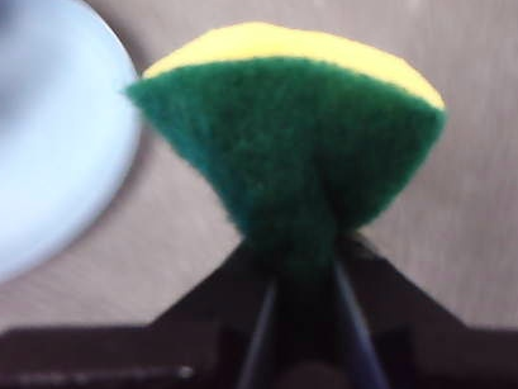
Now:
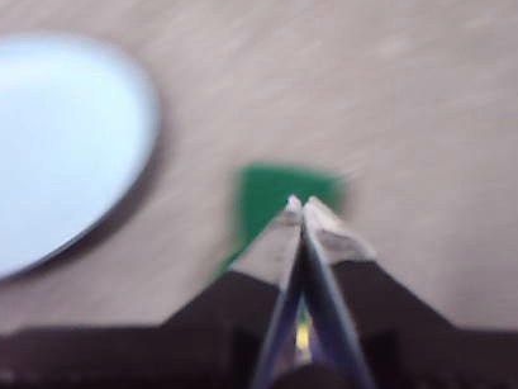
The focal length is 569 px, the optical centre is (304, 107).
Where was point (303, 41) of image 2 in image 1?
out of view
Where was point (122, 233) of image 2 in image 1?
[112, 228]
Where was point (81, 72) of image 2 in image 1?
[48, 23]
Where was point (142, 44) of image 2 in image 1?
out of view
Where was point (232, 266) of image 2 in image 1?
on the gripper
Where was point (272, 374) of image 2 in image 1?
on the gripper
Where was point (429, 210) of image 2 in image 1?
[444, 204]
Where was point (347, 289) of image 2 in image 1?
on the gripper
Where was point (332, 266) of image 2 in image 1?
on the gripper
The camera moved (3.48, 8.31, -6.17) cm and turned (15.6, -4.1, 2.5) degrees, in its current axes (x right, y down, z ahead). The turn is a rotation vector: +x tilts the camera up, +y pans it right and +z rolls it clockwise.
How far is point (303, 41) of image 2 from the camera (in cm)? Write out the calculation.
Match in image 1: out of view, so can't triangulate
Depth by eye ≈ 50.3 cm
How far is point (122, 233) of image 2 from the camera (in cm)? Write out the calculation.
Match in image 1: (112, 228)
Lens distortion: small
Without the rotation = (112, 228) rotated by (-15.6, 4.1, -2.5) degrees = (149, 408)
Shift in y = 408 - 233 = 175 px
Pixels from centre = 408 - 107 = 301 px
Depth = (focal length * move down - pixels from centre * move ahead) / shift = (569 * 8.31 - 301 * (-6.17)) / 175 = (4728.39 - (-1857.17)) / 175 = 6585.56 / 175 = 37.6 cm
